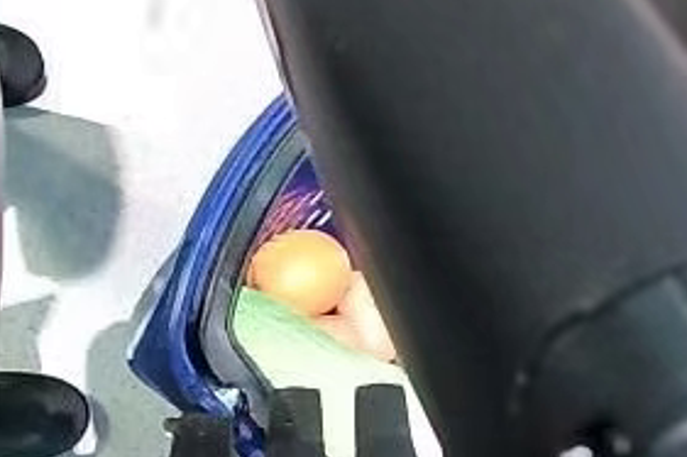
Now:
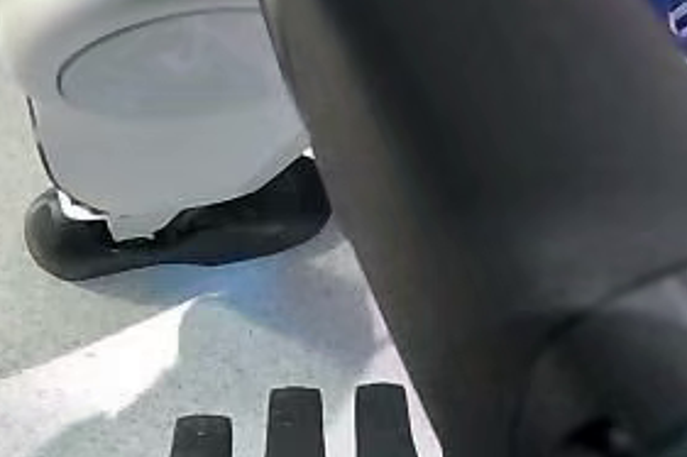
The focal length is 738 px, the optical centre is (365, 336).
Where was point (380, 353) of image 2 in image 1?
out of view
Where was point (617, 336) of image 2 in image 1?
on the gripper
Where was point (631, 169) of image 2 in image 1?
on the gripper
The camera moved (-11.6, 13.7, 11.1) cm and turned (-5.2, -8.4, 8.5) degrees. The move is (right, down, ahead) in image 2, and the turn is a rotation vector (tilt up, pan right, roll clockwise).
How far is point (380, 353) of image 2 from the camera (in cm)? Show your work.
Match in image 1: out of view, so can't triangulate
Depth by eye ≈ 50.4 cm
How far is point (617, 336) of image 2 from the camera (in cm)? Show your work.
Match in image 1: it moves with the camera, so can't triangulate
Depth by eye ≈ 5.4 cm
